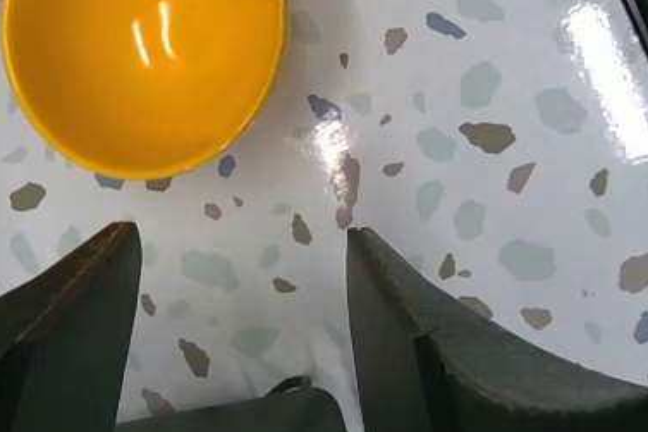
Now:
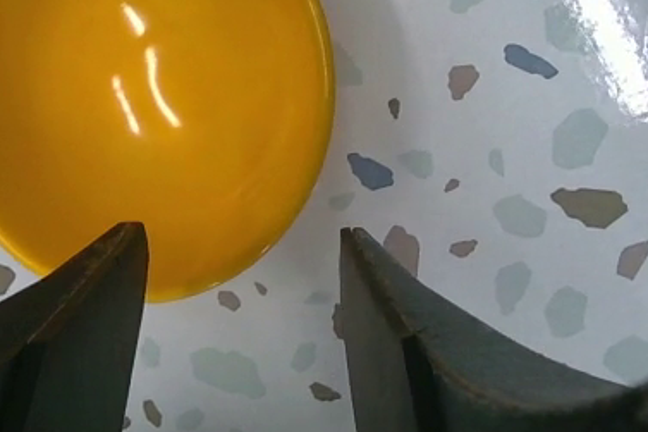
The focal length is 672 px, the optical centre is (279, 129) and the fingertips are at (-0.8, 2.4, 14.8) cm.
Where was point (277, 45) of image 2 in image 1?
[254, 0]
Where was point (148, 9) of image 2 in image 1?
out of view
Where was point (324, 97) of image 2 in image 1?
[284, 45]
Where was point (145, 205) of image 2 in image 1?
[151, 119]
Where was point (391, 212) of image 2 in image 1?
[339, 141]
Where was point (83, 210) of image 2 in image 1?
[106, 121]
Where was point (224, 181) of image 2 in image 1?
[211, 100]
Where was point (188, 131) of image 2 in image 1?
[186, 66]
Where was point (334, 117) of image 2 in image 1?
[296, 65]
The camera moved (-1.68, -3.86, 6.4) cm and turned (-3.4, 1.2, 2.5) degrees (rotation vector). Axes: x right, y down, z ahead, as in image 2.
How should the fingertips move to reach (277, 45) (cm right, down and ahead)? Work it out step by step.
Same point in image 1: (254, 0)
Lens distortion: small
Corrected for the turn = (254, 0) rotated by (3.4, -1.2, -2.5) degrees = (233, -40)
Shift in y = -40 - 45 = -85 px
Pixels from centre = -40 - 129 = -169 px
Depth = (focal length * move down - pixels from centre * move ahead) / shift = (672 * (-3.86) - (-169) * 6.4) / (-85) = (-2593.92 - (-1081.6)) / (-85) = -1512.32 / (-85) = 17.8 cm
Right of the camera = (x - centre x) * depth / focal length = (277 - 279) * 17.8 / 672 = -0.1 cm
Down from the camera = (y - centre y) * depth / focal length = (45 - 129) * 17.8 / 672 = -2.2 cm
From the fingertips = (right, down, depth) - fingertips = (-0.1, -2.2, 17.8) - (-0.8, 2.4, 14.8) = (0.7, -4.6, 3.0) cm
If I closed now, would that point be between the fingertips? no
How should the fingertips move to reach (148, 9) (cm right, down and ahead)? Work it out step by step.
Same point in image 1: out of view, so can't triangulate
Depth by eye ≈ 19.7 cm
Right of the camera = (x - centre x) * depth / focal length = (148 - 279) * 19.7 / 672 = -3.8 cm
Down from the camera = (y - centre y) * depth / focal length = (9 - 129) * 19.7 / 672 = -3.5 cm
From the fingertips = (right, down, depth) - fingertips = (-3.8, -3.5, 19.7) - (-0.8, 2.4, 14.8) = (-3.0, -5.9, 4.9) cm
If I closed now, would that point be between the fingertips? no
